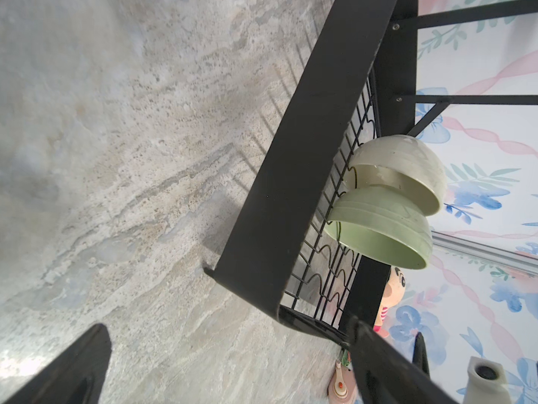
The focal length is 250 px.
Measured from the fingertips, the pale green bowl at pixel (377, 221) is nine inches away.
